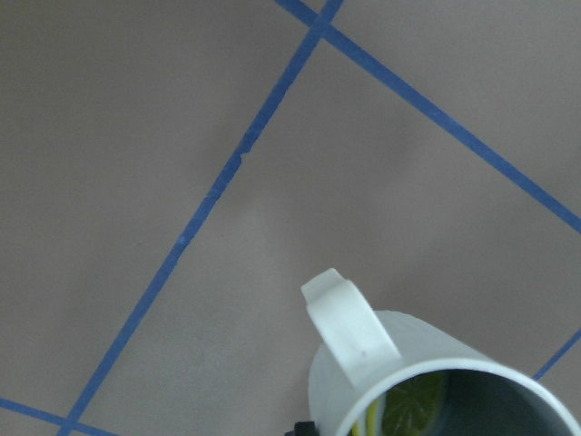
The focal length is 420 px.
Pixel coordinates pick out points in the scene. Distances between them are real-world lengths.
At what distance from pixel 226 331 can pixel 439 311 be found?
195mm

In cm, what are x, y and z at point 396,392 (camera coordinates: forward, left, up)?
(18.3, -4.6, -7.5)

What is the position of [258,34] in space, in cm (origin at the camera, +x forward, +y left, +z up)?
(27.9, 2.2, 12.2)

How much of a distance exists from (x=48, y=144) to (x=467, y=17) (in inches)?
11.88

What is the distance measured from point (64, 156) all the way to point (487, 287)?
36.5cm

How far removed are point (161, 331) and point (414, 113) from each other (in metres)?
0.267

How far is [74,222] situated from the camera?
1.007ft

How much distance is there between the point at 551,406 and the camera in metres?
0.181

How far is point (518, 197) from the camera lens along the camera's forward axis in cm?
35.7

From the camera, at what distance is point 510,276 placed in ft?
1.270

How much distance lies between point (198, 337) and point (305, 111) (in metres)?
0.207

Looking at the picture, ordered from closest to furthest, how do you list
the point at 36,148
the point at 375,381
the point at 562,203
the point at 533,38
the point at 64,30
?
the point at 375,381 < the point at 64,30 < the point at 36,148 < the point at 533,38 < the point at 562,203

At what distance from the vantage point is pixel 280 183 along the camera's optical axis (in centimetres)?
32.0

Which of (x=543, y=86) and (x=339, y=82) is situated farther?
(x=543, y=86)

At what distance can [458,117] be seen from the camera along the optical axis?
32.2 centimetres

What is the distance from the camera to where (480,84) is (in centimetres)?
31.5

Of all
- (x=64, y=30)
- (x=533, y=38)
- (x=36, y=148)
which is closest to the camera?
(x=64, y=30)

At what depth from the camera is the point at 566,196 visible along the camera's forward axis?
36.4 cm

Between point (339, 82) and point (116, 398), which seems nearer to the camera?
point (339, 82)

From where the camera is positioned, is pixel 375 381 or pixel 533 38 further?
pixel 533 38

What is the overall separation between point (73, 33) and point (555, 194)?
1.270ft

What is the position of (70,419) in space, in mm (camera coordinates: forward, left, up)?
(369, 194, -175)

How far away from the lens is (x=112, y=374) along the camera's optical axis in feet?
1.182
